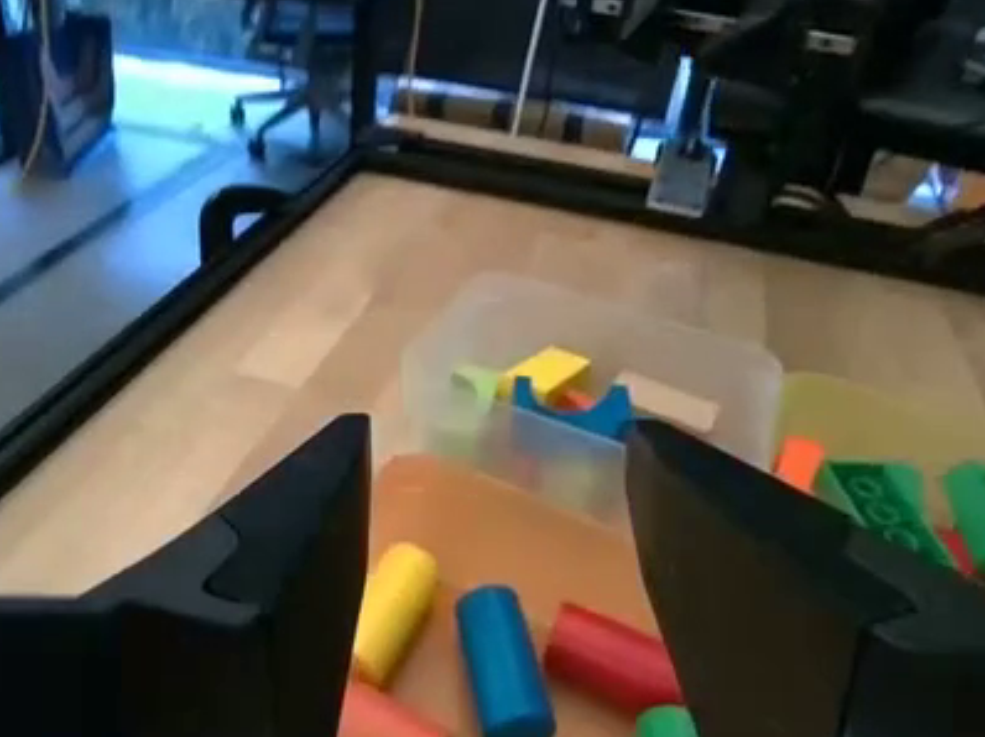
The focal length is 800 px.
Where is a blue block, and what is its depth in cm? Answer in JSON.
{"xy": [493, 631], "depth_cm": 32.5}
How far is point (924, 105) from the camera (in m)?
0.895
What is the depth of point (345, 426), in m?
0.102
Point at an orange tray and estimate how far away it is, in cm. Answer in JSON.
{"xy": [501, 540], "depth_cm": 37.6}
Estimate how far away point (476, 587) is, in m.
0.375
